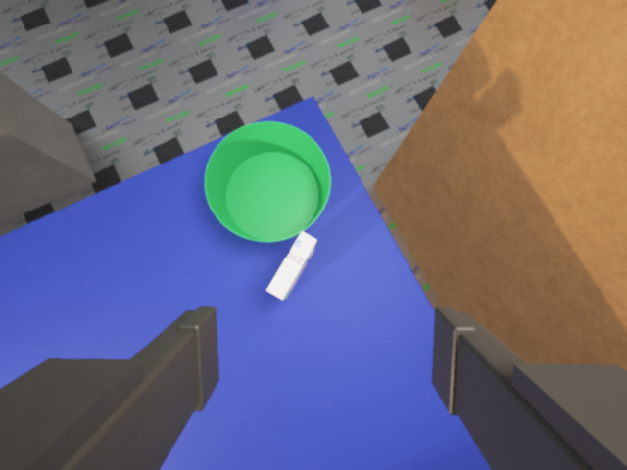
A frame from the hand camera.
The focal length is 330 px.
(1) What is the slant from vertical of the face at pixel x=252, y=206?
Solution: 90°.
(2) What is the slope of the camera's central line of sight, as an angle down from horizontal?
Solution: 80°.
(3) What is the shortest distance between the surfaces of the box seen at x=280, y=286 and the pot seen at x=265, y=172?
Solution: 0.6 cm.
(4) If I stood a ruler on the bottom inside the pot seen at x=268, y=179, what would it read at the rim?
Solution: 6.7 cm.
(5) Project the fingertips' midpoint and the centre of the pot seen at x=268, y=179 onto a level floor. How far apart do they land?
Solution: 17.0 cm.
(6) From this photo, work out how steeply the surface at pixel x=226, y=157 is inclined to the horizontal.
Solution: 81°.
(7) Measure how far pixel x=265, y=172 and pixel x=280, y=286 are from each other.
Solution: 20.5 cm.
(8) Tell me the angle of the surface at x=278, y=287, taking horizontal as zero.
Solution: 0°.
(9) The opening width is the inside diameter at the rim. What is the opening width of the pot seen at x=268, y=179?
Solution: 16.0 cm.
